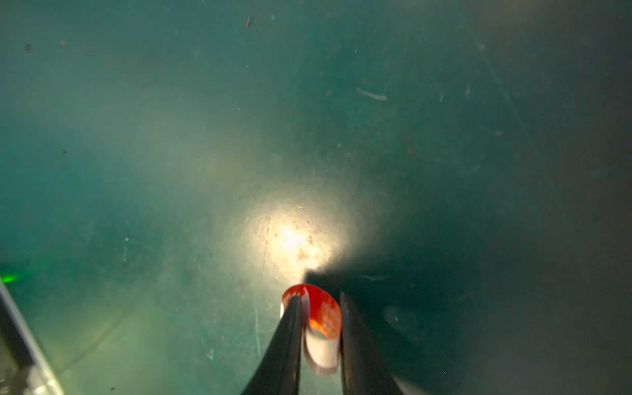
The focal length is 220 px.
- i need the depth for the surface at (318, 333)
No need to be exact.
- 8 centimetres
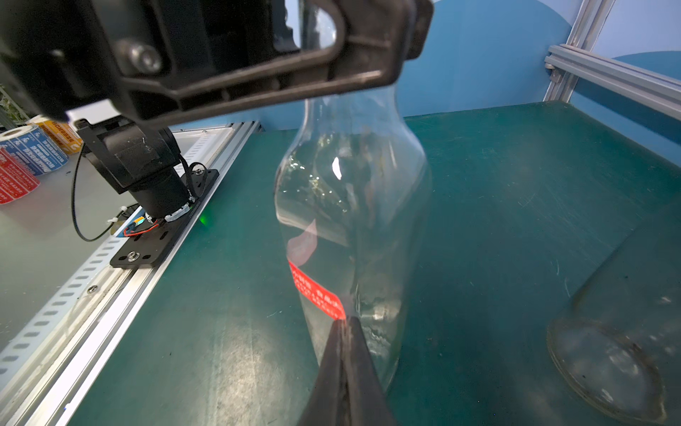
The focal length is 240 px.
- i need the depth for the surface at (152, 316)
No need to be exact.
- 27 centimetres
